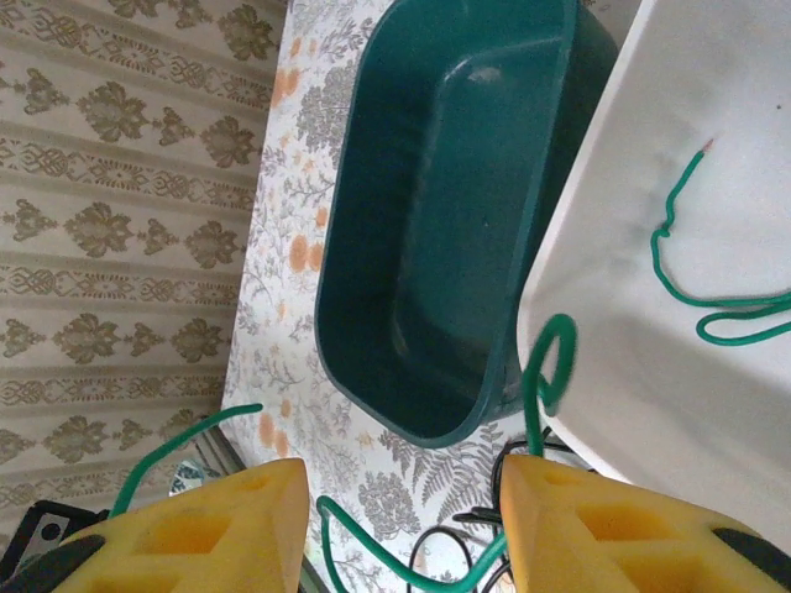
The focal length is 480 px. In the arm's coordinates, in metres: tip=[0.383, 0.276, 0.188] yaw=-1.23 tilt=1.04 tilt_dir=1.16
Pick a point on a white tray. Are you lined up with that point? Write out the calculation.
White tray: pixel (676, 414)
Where the gripper would land if lowered straight down: (720, 424)
Error right in the picture ≈ -0.014 m
Error up in the picture ≈ 0.004 m
Picture right, in the arm's axes = (cos(yaw), sin(yaw)) = (cos(-1.23), sin(-1.23)) = (0.334, -0.942)
Picture up, in the arm's axes = (-sin(yaw), cos(yaw)) = (0.942, 0.334)
Move = error right · picture right + error up · picture up = -0.014 · (0.334, -0.942) + 0.004 · (0.942, 0.334) = (-0.001, 0.015) m
New position = tip + move = (0.383, 0.276) + (-0.001, 0.015) = (0.382, 0.291) m
Length of the move = √((-0.001)² + 0.015²) = 0.015 m
Lined up (within 0.02 m)? 0.015 < 0.02, so yes
